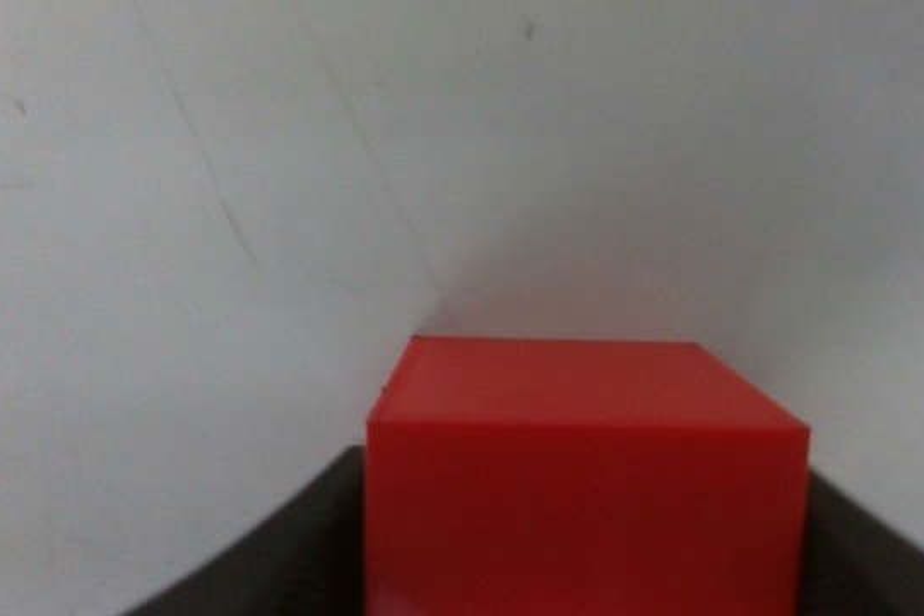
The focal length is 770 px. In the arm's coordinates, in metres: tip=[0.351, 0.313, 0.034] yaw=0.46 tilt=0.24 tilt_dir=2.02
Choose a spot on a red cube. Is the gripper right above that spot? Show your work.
Red cube: at (587, 471)
Spot straight below the gripper: (560, 513)
Offset right in the image ≈ 0.001 m
Offset up in the image ≈ 0.016 m
Image right, in the arm's axes = (cos(yaw), sin(yaw)) = (cos(0.46), sin(0.46)) = (0.896, 0.444)
Image up, in the arm's axes = (-sin(yaw), cos(yaw)) = (-0.444, 0.896)
Move = offset right × image right + offset up × image up = 0.001 × (0.896, 0.444) + 0.016 × (-0.444, 0.896) = (-0.006, 0.015) m
New position = tip + move = (0.351, 0.313) + (-0.006, 0.015) = (0.345, 0.328) m
Length of the move = √((-0.006)² + 0.015²) = 0.016 m
Lined up (within 0.02 m)? 0.016 < 0.02, so yes
